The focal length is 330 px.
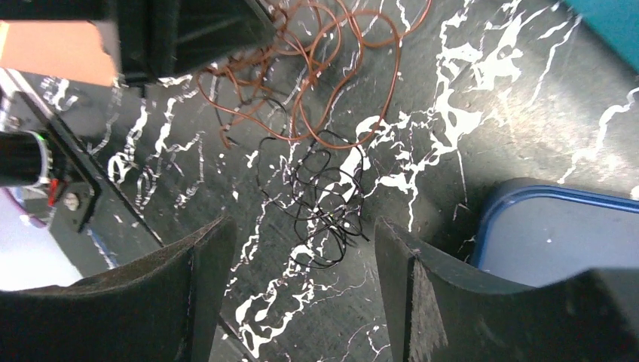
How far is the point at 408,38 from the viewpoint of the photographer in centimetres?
19.7

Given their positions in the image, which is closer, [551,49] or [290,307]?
[551,49]

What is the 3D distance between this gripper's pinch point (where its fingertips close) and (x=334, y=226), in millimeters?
83

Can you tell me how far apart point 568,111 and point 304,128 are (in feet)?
0.51

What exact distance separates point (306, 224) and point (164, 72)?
133 mm

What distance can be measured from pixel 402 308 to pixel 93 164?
376mm

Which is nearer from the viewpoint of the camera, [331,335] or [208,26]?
[208,26]

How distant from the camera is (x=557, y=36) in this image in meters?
0.17

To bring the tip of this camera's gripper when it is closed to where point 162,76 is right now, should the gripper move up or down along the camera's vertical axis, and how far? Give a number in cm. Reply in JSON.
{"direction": "up", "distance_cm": 7.1}

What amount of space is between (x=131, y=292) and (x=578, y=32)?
0.709 feet

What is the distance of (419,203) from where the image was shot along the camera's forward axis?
0.663ft

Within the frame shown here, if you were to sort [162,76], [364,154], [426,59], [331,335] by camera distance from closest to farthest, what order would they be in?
[162,76], [426,59], [364,154], [331,335]

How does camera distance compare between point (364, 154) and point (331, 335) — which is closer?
point (364, 154)

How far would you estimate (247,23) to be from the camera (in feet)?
0.61

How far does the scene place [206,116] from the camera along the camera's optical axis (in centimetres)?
27.4

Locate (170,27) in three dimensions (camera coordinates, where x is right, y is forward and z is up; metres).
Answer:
(-0.066, 0.142, 0.069)

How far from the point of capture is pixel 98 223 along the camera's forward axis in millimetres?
358

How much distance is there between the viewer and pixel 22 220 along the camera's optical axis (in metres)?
0.43

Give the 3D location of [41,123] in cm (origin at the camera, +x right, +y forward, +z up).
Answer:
(-32.9, 38.2, 7.2)

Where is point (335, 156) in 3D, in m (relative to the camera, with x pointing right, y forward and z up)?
(0.011, 0.225, 0.019)

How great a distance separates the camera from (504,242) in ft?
0.59

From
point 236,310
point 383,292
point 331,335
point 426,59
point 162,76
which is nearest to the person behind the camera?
point 383,292

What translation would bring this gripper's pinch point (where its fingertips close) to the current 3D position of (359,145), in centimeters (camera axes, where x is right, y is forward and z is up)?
(3.4, 6.7, 4.3)

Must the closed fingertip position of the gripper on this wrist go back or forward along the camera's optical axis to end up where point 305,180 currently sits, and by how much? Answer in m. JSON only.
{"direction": "forward", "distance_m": 0.087}

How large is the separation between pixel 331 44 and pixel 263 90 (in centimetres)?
6.2

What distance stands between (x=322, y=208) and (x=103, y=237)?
0.27 metres

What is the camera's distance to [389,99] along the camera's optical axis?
20.5 cm
